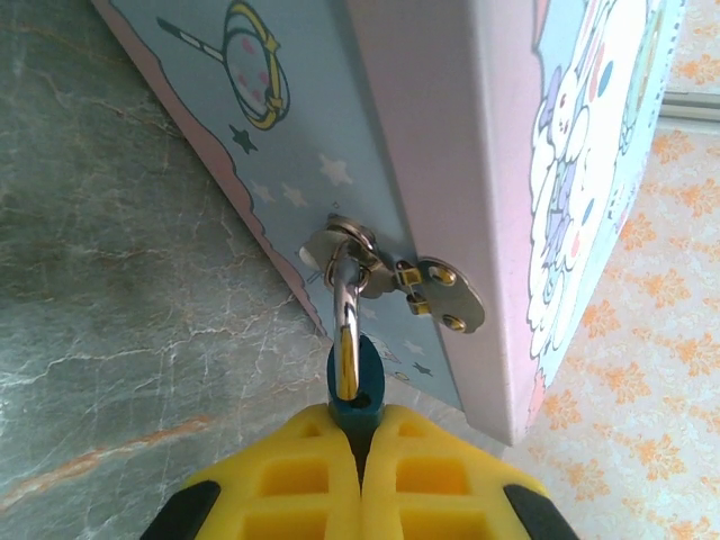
Out of the spot at x=284, y=146 and the spot at x=546, y=449, the one further from the camera is the spot at x=546, y=449.
Going straight from the spot at x=672, y=452 to the spot at x=592, y=442 covers 9 centimetres.
Of the spot at x=672, y=452 and the spot at x=339, y=394, the camera is farther from the spot at x=672, y=452.
The camera's distance to the spot at x=713, y=158 comes out to 63 centimetres.
Measured in 3D, the distance from the spot at x=284, y=146 to the spot at x=546, y=449 is 67 centimetres.
The camera is separated from the spot at x=592, y=442 by 60 centimetres.
The z-distance from the camera to the spot at x=660, y=398 is 58 centimetres.
